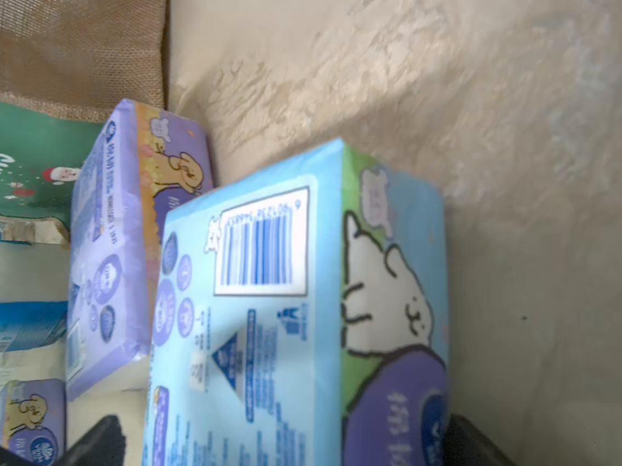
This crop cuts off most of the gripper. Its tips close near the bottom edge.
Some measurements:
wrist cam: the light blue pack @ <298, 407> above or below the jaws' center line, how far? 17mm up
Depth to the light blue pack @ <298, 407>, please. approximately 84mm
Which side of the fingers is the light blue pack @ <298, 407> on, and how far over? 3mm right
